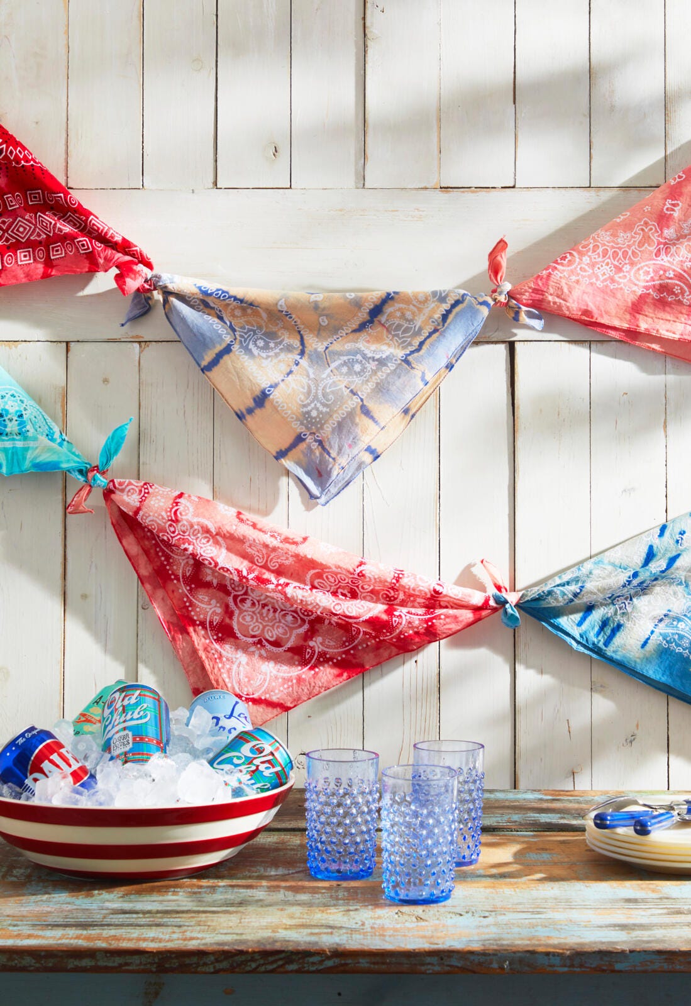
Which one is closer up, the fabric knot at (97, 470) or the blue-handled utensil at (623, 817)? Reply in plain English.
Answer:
Going with the blue-handled utensil.
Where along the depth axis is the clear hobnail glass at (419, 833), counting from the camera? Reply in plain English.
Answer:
Around 1107 millimetres.
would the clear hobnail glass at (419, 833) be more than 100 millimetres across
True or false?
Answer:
False.
